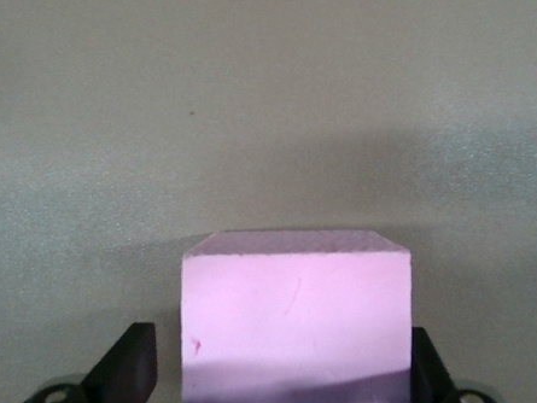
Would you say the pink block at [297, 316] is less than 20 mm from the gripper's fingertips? No
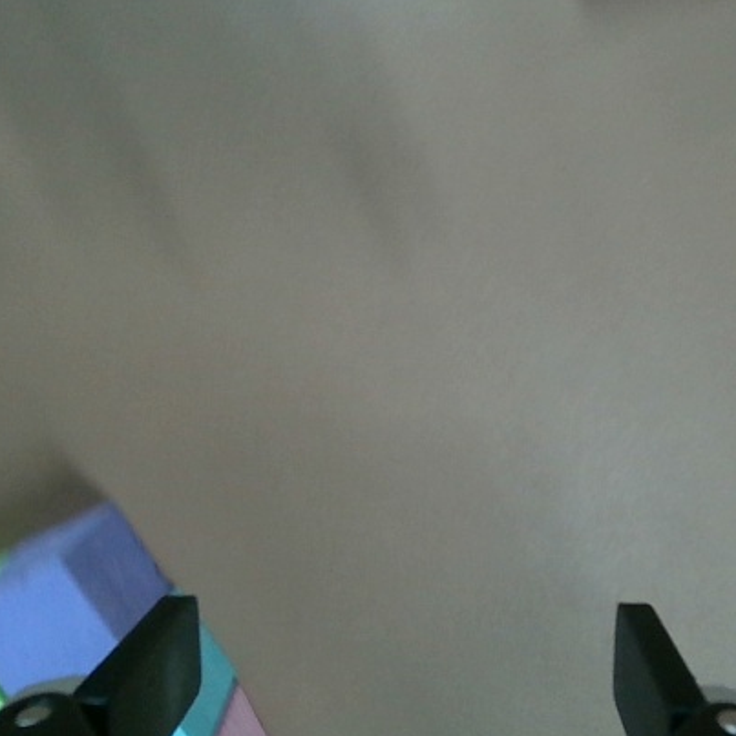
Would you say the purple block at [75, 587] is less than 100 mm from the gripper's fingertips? No
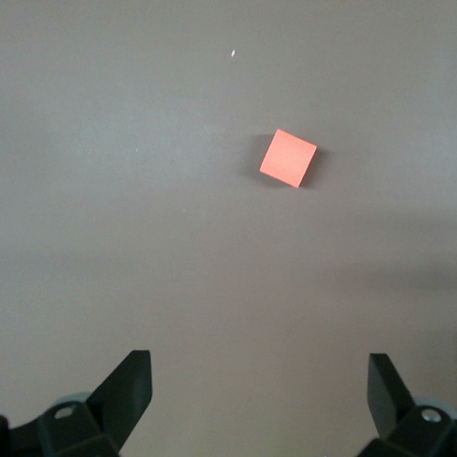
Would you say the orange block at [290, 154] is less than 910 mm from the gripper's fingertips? Yes
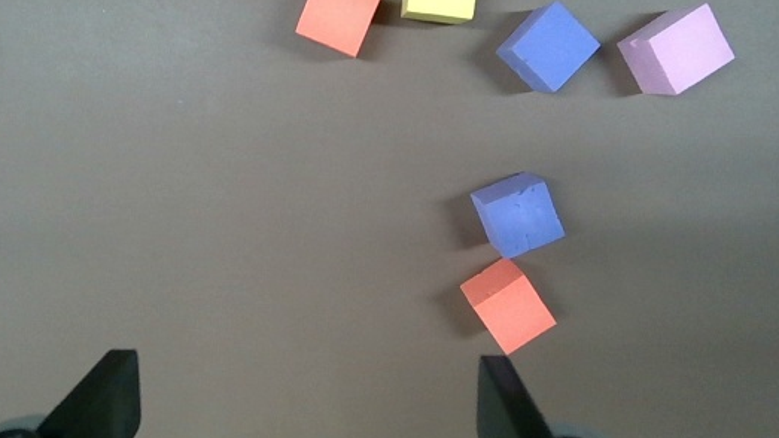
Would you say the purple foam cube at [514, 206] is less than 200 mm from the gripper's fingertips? No
